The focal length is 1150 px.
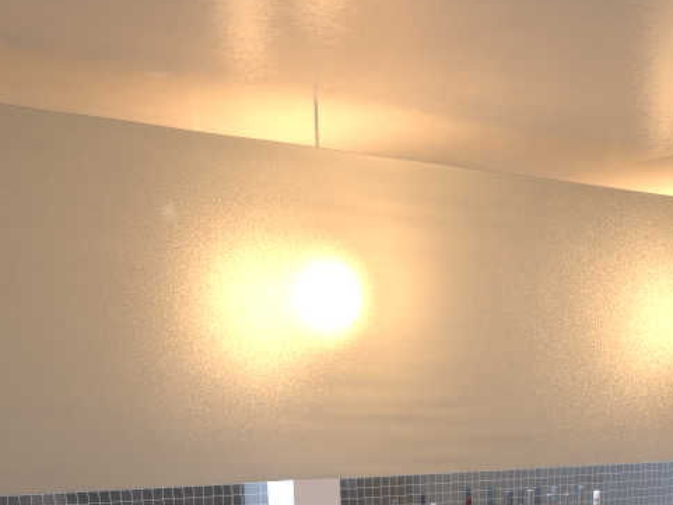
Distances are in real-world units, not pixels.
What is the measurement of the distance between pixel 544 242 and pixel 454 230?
0.18 meters

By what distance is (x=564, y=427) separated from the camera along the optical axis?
6.36 feet

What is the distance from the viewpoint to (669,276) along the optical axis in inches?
82.1

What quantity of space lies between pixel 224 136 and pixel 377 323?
0.31 m

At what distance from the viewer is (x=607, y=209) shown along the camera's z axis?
6.62ft

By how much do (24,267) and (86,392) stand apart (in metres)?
0.15

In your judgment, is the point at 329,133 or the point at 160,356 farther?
the point at 329,133

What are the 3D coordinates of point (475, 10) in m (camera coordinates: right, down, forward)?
(0.14, -0.22, 1.40)

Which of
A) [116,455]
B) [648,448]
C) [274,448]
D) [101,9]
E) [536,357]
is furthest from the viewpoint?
[648,448]

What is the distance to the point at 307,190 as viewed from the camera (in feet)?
5.64

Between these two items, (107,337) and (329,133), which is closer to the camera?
(107,337)

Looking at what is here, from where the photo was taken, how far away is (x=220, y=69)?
1634mm

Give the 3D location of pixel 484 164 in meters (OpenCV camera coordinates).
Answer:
(0.25, -0.14, 2.21)

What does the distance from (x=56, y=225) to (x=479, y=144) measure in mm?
769

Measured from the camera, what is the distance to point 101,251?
1.55 m

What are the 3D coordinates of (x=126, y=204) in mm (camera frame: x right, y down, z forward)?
(-250, -47, 1579)

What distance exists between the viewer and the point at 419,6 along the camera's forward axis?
1391 mm

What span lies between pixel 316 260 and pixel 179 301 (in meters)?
0.21

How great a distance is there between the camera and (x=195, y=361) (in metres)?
1.60

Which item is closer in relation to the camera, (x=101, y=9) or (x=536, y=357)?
(x=101, y=9)

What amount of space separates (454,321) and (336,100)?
0.32m

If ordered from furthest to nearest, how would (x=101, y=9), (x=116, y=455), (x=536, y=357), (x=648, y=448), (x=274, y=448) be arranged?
(x=648, y=448), (x=536, y=357), (x=274, y=448), (x=116, y=455), (x=101, y=9)

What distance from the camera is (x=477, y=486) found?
3.29 meters
